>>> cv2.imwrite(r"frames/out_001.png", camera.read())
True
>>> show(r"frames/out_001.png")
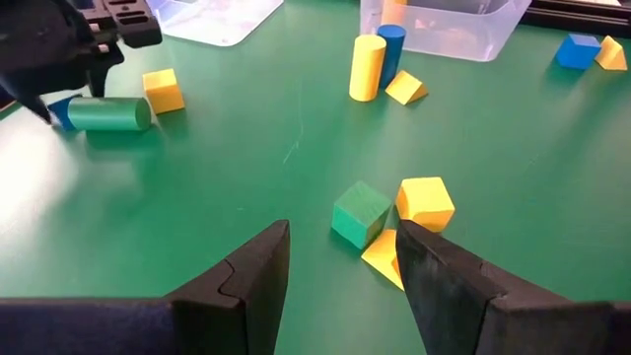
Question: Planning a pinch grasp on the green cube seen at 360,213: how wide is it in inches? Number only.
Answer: 1.5

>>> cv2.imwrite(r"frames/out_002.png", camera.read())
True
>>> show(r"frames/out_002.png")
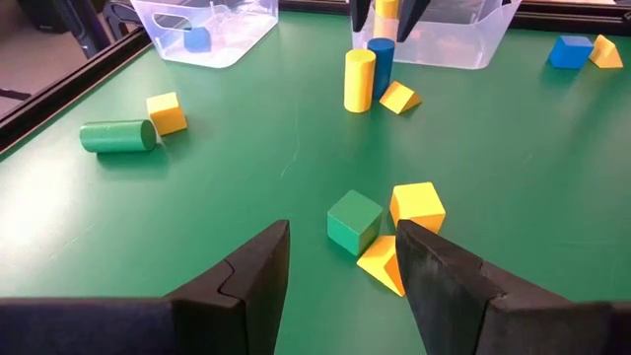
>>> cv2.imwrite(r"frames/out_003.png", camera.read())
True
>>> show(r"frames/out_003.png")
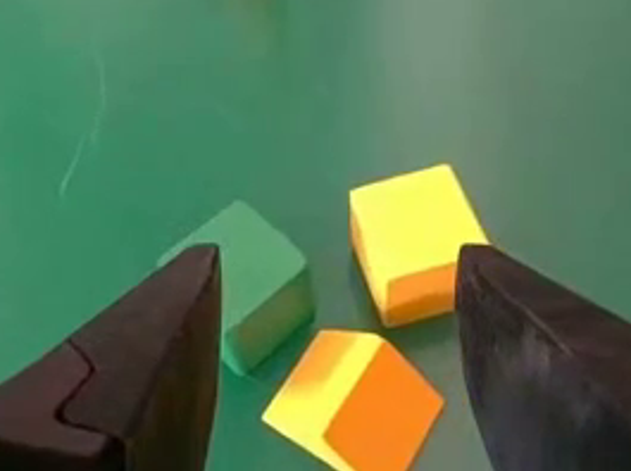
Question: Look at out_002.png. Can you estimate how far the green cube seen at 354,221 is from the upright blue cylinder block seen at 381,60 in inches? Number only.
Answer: 7.7

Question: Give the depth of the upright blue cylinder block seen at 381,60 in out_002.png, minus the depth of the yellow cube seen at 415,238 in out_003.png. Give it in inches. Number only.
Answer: 5.2

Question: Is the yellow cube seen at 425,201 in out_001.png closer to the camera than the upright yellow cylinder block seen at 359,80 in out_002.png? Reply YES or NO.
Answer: YES

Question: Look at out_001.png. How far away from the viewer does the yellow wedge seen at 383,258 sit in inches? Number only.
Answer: 8.6

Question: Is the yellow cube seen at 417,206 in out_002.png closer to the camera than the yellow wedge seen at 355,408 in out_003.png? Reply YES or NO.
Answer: NO

